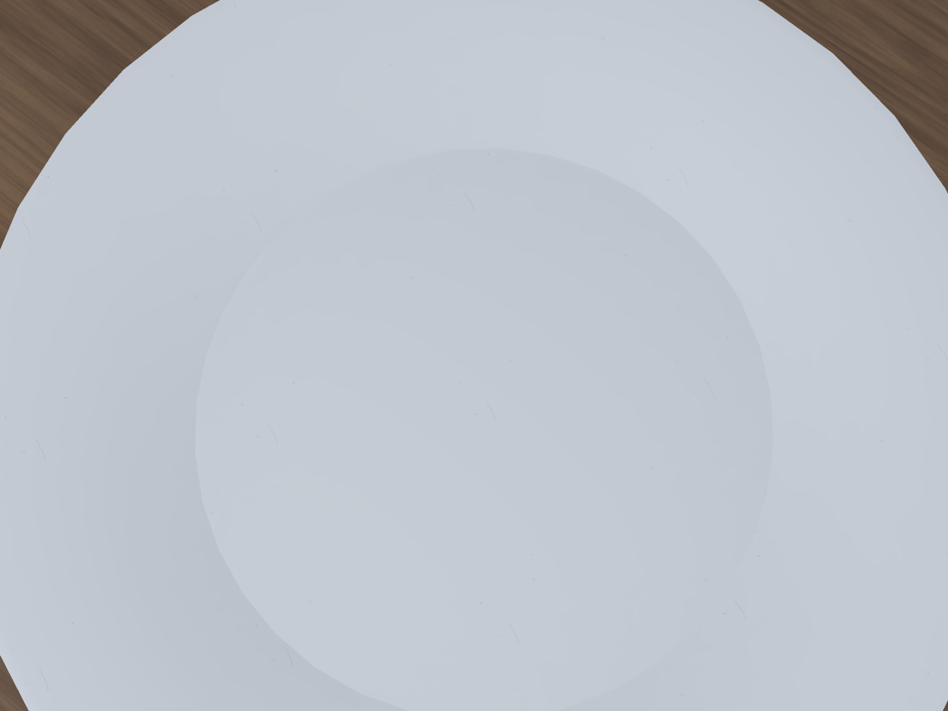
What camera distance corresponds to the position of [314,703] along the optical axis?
32.8 centimetres

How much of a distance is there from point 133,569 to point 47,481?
1.09 inches

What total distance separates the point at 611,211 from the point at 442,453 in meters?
0.071

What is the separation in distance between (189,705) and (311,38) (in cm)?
15.6

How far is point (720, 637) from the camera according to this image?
0.329m

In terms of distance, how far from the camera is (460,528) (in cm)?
33.7

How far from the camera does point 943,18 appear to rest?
363mm

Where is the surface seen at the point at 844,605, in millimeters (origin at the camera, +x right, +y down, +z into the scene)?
(81, 55, 324)

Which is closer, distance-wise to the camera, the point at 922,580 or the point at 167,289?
the point at 922,580

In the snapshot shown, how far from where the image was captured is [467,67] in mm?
353

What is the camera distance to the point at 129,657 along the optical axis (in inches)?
12.77

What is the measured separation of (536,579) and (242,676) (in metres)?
0.069

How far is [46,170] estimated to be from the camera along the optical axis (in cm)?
34.1

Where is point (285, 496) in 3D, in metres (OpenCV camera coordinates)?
(-0.043, 0.032, 0.340)

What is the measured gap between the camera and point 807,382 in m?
0.339

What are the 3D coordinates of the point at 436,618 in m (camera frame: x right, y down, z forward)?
(-0.008, 0.059, 0.333)

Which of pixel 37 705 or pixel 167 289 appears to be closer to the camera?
pixel 37 705

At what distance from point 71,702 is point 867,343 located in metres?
0.193

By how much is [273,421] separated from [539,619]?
7.6cm

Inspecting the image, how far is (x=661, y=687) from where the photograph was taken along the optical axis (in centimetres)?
32.7
